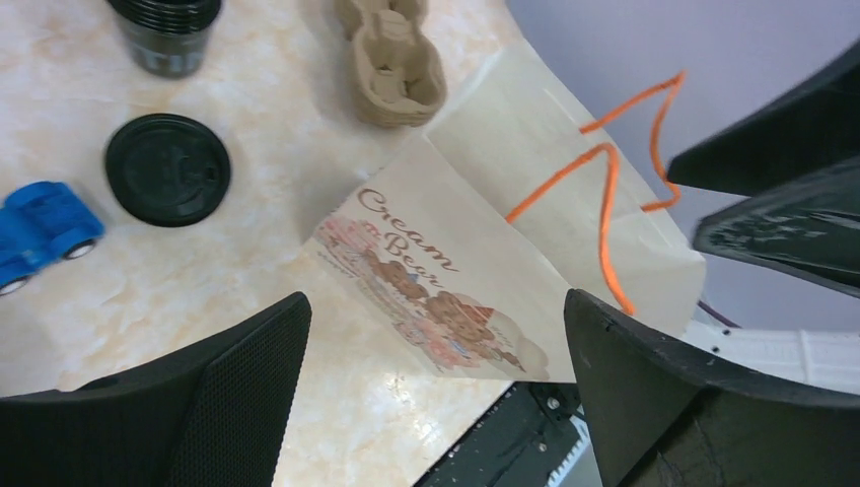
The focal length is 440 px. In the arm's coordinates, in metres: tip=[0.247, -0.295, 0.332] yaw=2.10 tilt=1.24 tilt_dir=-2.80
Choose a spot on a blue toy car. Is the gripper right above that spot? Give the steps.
Blue toy car: at (52, 230)
Where the gripper would land: (276, 357)
Error right in the picture ≈ -0.181 m
Error up in the picture ≈ 0.086 m
Picture right, in the arm's axes = (cos(yaw), sin(yaw)) = (cos(2.10), sin(2.10)) = (-0.505, 0.863)
Picture up, in the arm's axes = (-sin(yaw), cos(yaw)) = (-0.863, -0.505)
Move = error right × picture right + error up × picture up = -0.181 × (-0.505, 0.863) + 0.086 × (-0.863, -0.505) = (0.017, -0.200) m
Goal = tip + move = (0.247, -0.295) + (0.017, -0.200) = (0.264, -0.495) m
Length of the move = √(0.017² + (-0.200)²) = 0.201 m
Lined up (within 0.02 m)? 0.201 ≥ 0.02, so no
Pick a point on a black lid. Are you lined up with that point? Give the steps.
Black lid: at (165, 156)
Where the gripper would land: (276, 357)
Error right in the picture ≈ -0.117 m
Error up in the picture ≈ 0.157 m
Picture right, in the arm's axes = (cos(yaw), sin(yaw)) = (cos(2.10), sin(2.10)) = (-0.505, 0.863)
Picture up, in the arm's axes = (-sin(yaw), cos(yaw)) = (-0.863, -0.505)
Move = error right × picture right + error up × picture up = -0.117 × (-0.505, 0.863) + 0.157 × (-0.863, -0.505) = (-0.076, -0.180) m
Goal = tip + move = (0.247, -0.295) + (-0.076, -0.180) = (0.171, -0.475) m
Length of the move = √((-0.076)² + (-0.180)²) = 0.195 m
Lined up (within 0.02 m)? 0.195 ≥ 0.02, so no
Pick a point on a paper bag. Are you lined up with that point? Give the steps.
Paper bag: at (460, 278)
Where the gripper would land: (276, 357)
Error right in the picture ≈ 0.086 m
Error up in the picture ≈ 0.046 m
Picture right, in the arm's axes = (cos(yaw), sin(yaw)) = (cos(2.10), sin(2.10)) = (-0.505, 0.863)
Picture up, in the arm's axes = (-sin(yaw), cos(yaw)) = (-0.863, -0.505)
Move = error right × picture right + error up × picture up = 0.086 × (-0.505, 0.863) + 0.046 × (-0.863, -0.505) = (-0.083, 0.051) m
Goal = tip + move = (0.247, -0.295) + (-0.083, 0.051) = (0.164, -0.244) m
Length of the move = √((-0.083)² + 0.051²) = 0.097 m
Lined up (within 0.02 m)? 0.097 ≥ 0.02, so no
